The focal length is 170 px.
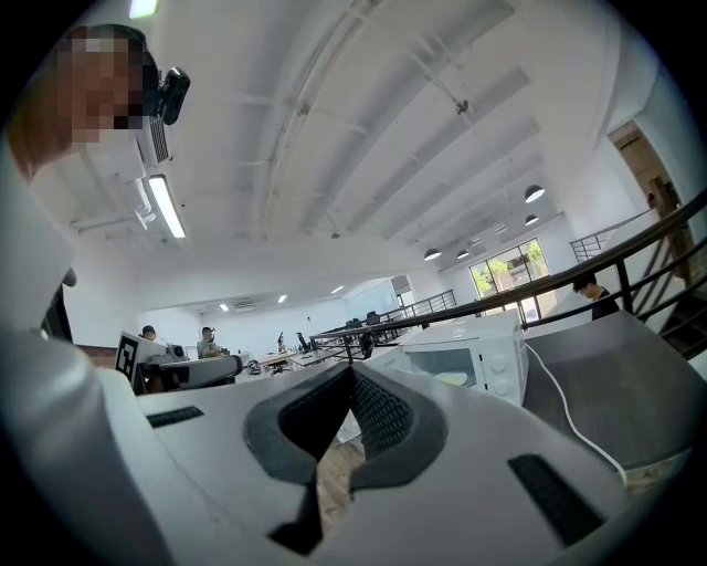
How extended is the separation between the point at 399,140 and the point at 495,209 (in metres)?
5.089

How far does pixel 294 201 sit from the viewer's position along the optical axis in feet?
10.694

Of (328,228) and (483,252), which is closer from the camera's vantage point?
(328,228)

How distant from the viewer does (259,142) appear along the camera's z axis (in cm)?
168.3

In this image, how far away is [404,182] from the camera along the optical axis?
345.2 cm

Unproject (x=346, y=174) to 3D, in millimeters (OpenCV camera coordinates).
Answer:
(-120, -2016, 2817)

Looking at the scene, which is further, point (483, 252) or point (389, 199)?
point (483, 252)

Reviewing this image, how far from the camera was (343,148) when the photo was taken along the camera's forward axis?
7.818ft

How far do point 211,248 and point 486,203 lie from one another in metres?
8.540

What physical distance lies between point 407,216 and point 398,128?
121.30 inches

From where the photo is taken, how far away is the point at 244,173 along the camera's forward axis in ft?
6.764

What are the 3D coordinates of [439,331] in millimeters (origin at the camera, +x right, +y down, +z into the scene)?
(385, 222, 679)

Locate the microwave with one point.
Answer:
(464, 356)

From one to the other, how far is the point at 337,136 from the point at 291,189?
133.5 cm

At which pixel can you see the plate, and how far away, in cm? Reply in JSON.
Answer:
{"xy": [452, 377], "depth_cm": 57.6}

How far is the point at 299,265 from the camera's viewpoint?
13.705ft

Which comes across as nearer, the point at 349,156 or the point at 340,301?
the point at 349,156

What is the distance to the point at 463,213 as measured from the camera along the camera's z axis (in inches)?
194.19

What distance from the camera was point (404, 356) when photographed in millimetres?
665
